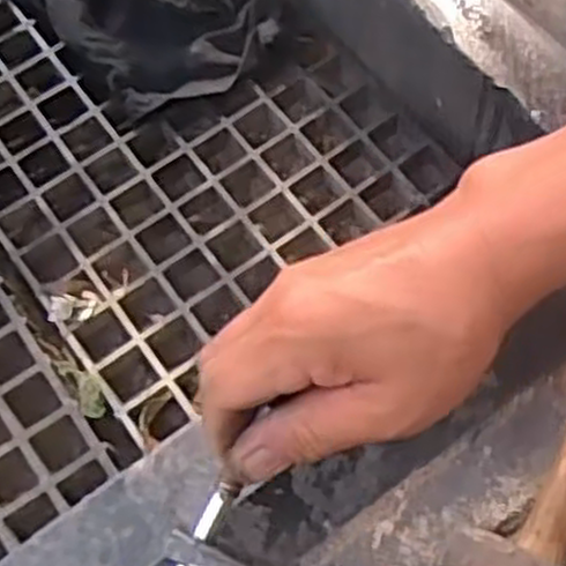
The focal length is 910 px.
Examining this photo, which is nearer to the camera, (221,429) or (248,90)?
(221,429)

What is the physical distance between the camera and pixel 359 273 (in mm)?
356

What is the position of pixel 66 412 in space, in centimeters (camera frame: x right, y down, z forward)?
(-15.2, 9.2, 65.5)

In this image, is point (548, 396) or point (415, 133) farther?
point (415, 133)

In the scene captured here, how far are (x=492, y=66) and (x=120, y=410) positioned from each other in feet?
1.165

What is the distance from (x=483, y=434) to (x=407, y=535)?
0.080m

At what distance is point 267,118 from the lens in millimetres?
785

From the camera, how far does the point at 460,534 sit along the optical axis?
1.642 ft

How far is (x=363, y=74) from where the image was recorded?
2.534ft

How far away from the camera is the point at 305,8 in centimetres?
81.9

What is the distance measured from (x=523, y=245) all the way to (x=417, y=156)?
40.1cm

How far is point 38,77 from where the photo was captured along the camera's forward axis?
80.5 cm

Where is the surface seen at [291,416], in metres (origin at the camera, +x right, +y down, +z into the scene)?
(0.004, 0.054, 0.367)

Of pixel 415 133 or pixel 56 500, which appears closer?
pixel 56 500

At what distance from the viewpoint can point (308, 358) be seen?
0.349 metres

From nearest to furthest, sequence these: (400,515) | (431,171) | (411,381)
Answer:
1. (411,381)
2. (400,515)
3. (431,171)

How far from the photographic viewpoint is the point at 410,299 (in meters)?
0.345

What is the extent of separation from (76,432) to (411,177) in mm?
325

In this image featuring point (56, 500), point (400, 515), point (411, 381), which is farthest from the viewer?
point (56, 500)

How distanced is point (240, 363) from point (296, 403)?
0.029m

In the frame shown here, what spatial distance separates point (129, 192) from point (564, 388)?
1.245 feet

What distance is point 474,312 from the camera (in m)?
0.343

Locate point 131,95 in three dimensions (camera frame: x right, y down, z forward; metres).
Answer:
(-0.124, -0.154, 0.759)
